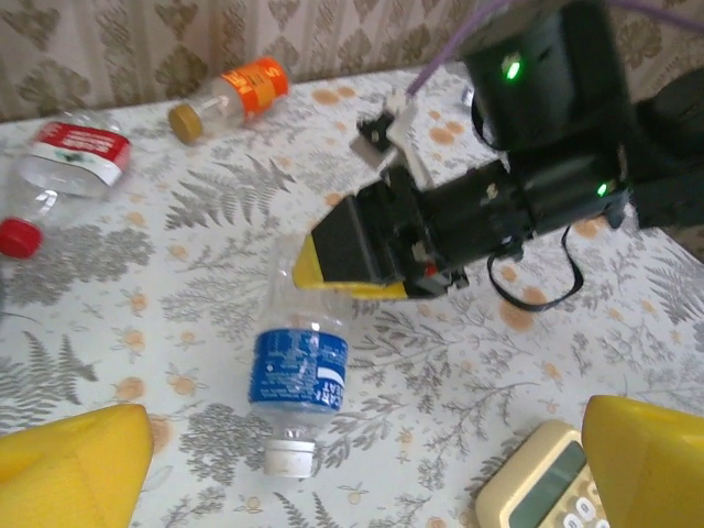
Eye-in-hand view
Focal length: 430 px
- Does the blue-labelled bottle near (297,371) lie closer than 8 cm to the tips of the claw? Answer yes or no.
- no
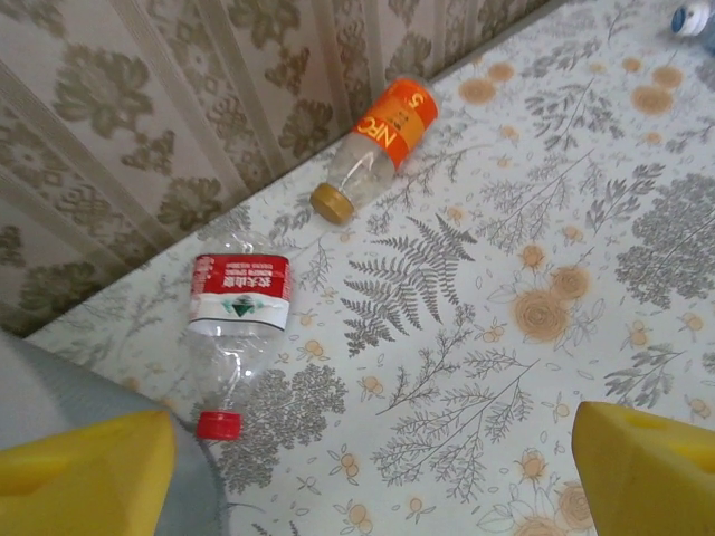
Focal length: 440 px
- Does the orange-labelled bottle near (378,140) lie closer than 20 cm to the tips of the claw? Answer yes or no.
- no
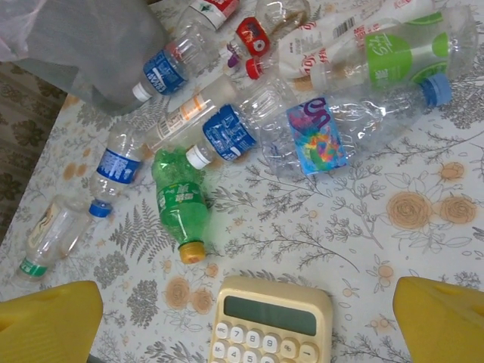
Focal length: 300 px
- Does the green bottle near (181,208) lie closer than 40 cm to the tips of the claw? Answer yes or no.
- yes
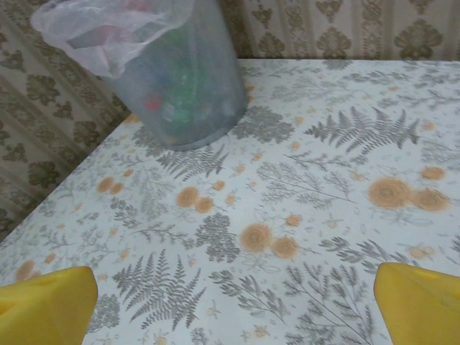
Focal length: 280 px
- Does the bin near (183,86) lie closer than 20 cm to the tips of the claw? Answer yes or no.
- no
